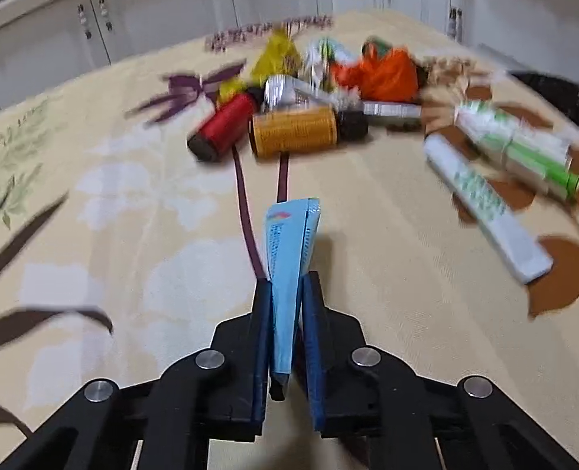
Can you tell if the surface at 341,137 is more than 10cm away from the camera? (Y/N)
Y

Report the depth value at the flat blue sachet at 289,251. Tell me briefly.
12.3cm, roughly.

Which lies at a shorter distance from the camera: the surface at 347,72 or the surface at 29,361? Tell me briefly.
The surface at 29,361, it seems.

